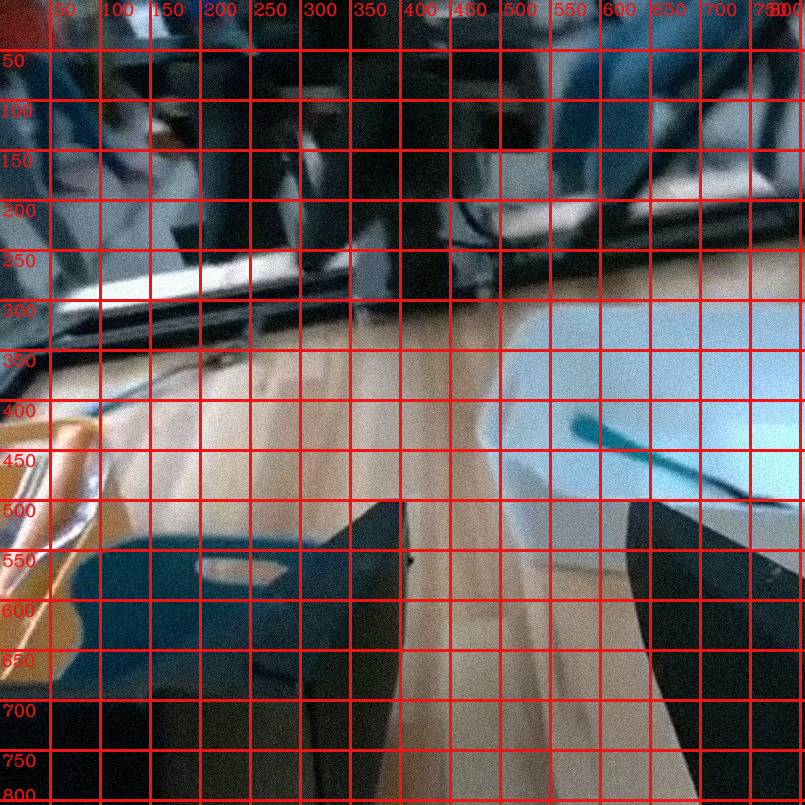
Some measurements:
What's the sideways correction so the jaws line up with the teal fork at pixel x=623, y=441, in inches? For the teal fork at pixel x=623, y=441: 3.4 in to the right.
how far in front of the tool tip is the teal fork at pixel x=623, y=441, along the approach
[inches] About 12.4 in.
